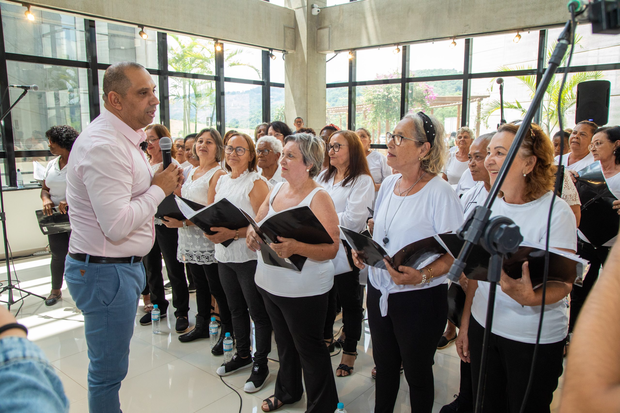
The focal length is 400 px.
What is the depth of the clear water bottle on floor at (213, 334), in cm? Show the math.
Edge pixels: (213, 315), (212, 349)
Physical span ~ 28.6 cm
Span in the image = sqrt((213 - 212)**2 + (349 - 315)**2) = 34 px
Depth = focal length * physical span / span in the image = 400 * 28.6 / 34 = 336.5 cm
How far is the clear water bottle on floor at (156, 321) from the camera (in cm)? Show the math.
Edge pixels: (155, 304), (156, 333)
Physical span ~ 27.2 cm
Span in the image = sqrt((156 - 155)**2 + (333 - 304)**2) = 29 px
Depth = focal length * physical span / span in the image = 400 * 27.2 / 29 = 375.2 cm
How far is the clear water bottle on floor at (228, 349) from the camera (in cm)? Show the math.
Edge pixels: (228, 332), (228, 362)
Physical span ~ 22.4 cm
Span in the image = 362 - 332 = 30 px
Depth = focal length * physical span / span in the image = 400 * 22.4 / 30 = 298.7 cm
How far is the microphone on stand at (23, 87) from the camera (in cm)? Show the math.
Edge pixels: (8, 87), (38, 87)
Physical span ~ 30.9 cm
Span in the image = 38 - 8 = 30 px
Depth = focal length * physical span / span in the image = 400 * 30.9 / 30 = 412.0 cm
